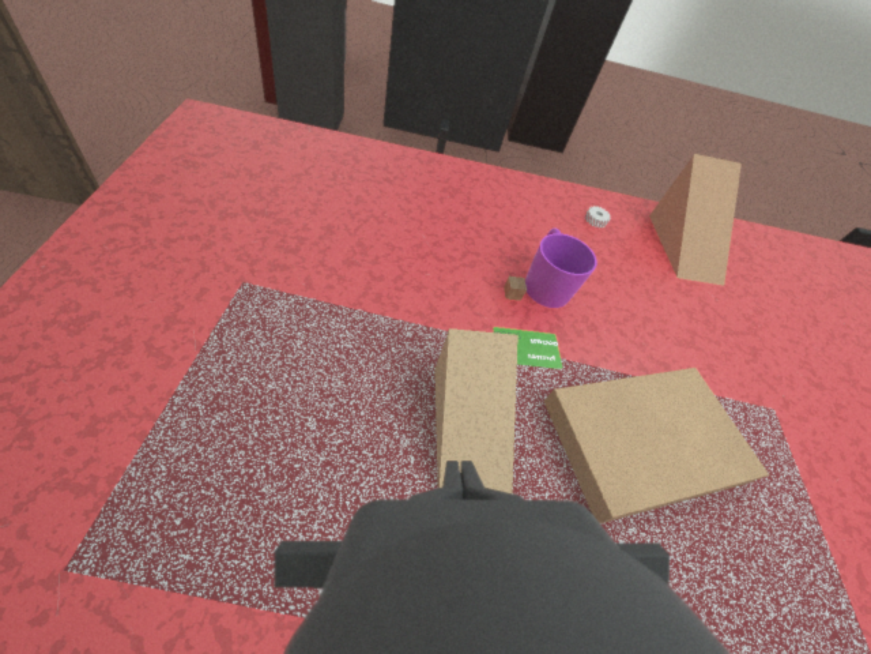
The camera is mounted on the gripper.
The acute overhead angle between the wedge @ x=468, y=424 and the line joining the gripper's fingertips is 88°.
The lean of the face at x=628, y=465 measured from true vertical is 90°.
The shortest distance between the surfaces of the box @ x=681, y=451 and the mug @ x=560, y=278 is 13.0 centimeters.
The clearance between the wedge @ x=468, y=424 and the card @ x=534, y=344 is 1.7 centimeters.
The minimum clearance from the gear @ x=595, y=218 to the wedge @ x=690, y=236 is 9.6 centimeters.
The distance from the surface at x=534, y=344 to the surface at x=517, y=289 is 7.8 centimeters.
